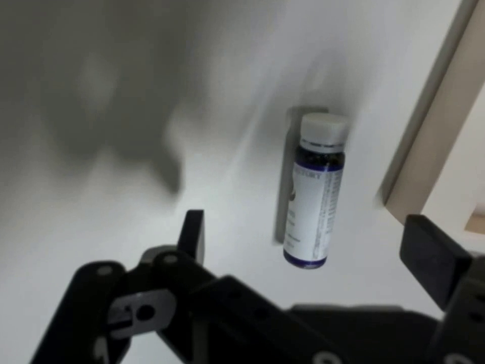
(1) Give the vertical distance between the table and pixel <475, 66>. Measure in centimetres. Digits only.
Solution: 1.7
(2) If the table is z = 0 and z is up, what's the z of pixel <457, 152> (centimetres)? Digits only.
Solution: 2.7
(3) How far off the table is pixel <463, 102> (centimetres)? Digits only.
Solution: 2.0
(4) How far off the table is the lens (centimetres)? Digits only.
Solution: 17.1
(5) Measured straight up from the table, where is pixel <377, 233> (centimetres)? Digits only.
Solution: 0.0
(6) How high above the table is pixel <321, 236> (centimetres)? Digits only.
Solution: 2.1
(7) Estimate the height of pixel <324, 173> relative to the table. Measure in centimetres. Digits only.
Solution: 2.0
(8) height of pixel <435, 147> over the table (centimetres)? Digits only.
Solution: 1.7
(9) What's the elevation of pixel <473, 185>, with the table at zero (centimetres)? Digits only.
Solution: 2.8
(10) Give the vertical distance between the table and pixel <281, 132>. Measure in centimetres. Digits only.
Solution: 0.0
